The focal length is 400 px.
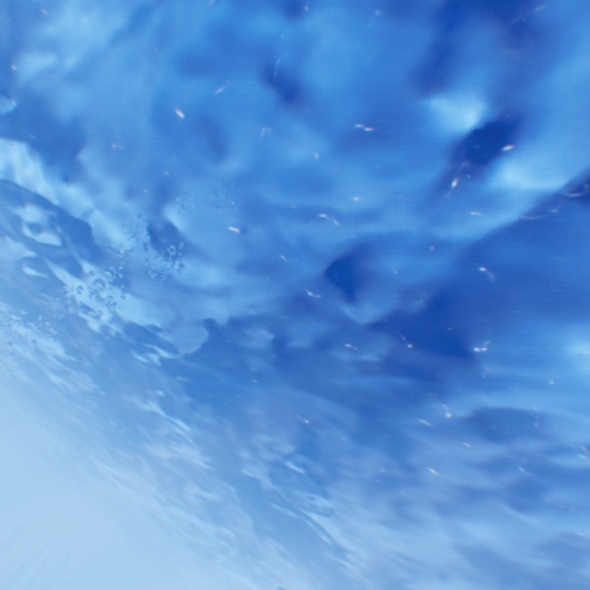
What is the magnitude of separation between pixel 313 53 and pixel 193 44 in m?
2.42

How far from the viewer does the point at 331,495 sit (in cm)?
1493

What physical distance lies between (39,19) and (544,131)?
33.7 feet

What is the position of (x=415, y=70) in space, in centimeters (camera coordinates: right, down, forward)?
(172, -322, 619)

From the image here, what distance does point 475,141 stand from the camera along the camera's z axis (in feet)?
20.8

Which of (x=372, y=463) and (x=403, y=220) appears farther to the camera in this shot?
(x=372, y=463)

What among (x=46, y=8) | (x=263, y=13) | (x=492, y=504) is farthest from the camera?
(x=492, y=504)

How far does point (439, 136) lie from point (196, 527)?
30.8 m

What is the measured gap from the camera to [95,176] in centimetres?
1096

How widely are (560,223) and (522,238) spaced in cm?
53

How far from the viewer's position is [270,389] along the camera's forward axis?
42.0 ft

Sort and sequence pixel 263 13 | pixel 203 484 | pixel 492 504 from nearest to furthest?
pixel 263 13 → pixel 492 504 → pixel 203 484

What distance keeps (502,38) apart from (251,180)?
475cm

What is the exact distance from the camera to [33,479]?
6905 cm

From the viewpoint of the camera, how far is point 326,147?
7452mm

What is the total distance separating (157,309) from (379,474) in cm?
907

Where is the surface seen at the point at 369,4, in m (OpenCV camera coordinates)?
(1.02, -4.04, 6.02)

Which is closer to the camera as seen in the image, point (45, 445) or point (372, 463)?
point (372, 463)

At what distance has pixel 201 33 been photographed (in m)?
7.35

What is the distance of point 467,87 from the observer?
19.8ft

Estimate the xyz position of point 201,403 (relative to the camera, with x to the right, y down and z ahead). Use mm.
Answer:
(-3870, 4499, 15835)

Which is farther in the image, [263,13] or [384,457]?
[384,457]

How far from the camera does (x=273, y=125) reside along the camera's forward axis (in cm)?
768
